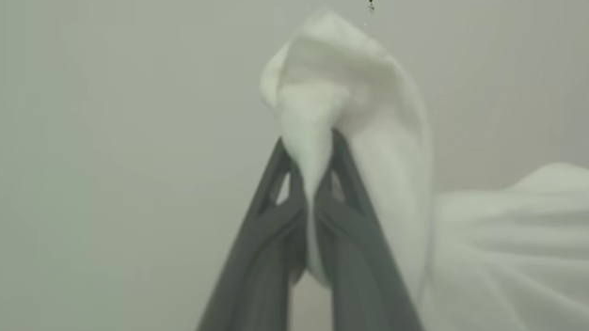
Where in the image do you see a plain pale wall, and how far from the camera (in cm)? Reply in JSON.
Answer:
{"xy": [15, 21], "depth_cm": 34.5}

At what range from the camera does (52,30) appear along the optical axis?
0.347 meters

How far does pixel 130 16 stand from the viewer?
350mm

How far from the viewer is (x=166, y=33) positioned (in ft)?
1.155

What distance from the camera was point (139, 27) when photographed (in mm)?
351

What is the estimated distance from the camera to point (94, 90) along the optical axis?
1.166ft

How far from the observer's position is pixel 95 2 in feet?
1.140

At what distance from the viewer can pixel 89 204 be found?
0.385 m
